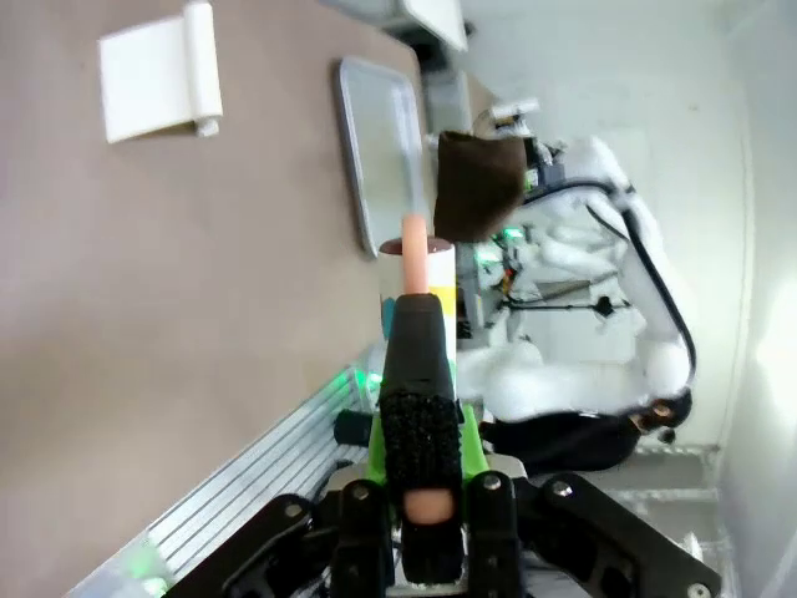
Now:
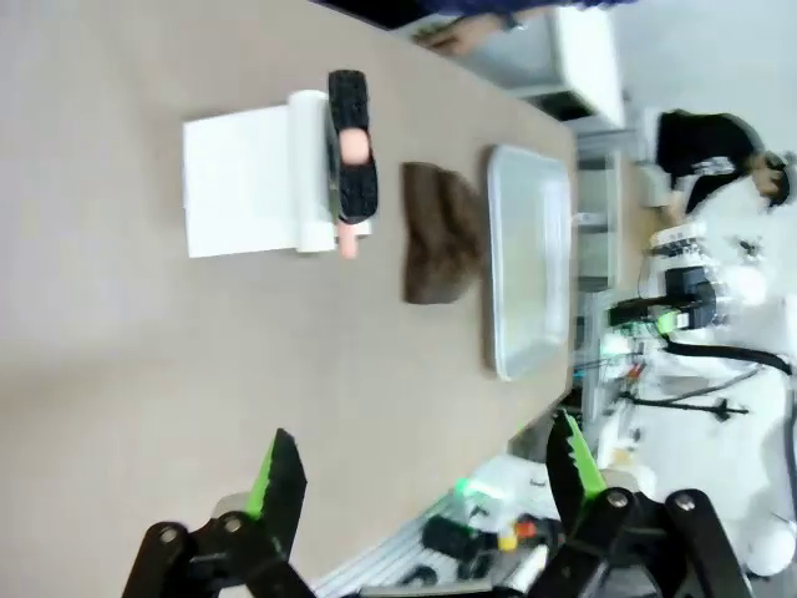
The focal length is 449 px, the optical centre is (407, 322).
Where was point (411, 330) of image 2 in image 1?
[288, 209]
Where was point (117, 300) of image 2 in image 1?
[54, 177]
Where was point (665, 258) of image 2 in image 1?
[502, 129]
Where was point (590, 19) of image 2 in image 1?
out of view
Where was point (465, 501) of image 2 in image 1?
[369, 395]
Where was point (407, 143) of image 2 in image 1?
[268, 56]
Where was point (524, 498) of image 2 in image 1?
hidden
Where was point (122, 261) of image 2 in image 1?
[57, 146]
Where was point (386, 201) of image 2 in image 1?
[255, 101]
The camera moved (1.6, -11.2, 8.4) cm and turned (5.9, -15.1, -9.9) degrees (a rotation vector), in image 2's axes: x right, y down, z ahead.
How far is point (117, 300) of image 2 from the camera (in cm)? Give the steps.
Same point in image 1: (54, 177)
Lens distortion: too large to triangulate
Estimated depth ≈ 26.5 cm
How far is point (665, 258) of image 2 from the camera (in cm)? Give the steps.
Same point in image 1: (502, 129)
Lens distortion: too large to triangulate
Estimated depth ≈ 55.8 cm
